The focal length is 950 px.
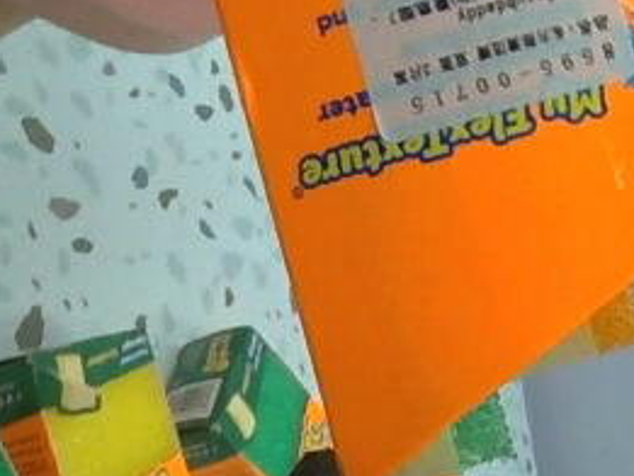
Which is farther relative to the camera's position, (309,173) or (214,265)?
(214,265)

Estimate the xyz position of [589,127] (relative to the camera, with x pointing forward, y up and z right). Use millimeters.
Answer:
(116, 14, 34)

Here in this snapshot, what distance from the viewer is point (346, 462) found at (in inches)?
4.62

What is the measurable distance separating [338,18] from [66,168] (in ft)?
1.30

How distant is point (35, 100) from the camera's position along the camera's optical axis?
1.615ft

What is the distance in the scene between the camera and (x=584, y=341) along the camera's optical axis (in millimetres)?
117

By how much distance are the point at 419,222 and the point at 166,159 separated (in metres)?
0.46

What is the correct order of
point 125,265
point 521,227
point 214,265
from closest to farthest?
point 521,227 → point 125,265 → point 214,265

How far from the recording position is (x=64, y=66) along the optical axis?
1.697ft

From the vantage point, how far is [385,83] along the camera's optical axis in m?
0.12

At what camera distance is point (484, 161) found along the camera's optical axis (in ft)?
0.39

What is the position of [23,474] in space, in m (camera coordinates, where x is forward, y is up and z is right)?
(0.383, -0.095, -0.117)

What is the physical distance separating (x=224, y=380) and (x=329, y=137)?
36.9 cm

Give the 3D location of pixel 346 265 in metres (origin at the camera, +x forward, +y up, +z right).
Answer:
(0.119, -0.004, 0.004)

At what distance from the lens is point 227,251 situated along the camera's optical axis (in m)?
0.59

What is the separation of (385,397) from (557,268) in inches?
1.04

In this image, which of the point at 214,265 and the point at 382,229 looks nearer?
the point at 382,229

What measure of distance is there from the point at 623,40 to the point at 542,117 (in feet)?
0.05

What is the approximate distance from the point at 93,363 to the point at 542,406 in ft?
2.17

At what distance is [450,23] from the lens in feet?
0.40

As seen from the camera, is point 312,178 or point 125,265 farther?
point 125,265

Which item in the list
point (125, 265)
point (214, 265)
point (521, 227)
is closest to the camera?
point (521, 227)

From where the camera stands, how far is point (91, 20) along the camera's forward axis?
0.824 feet
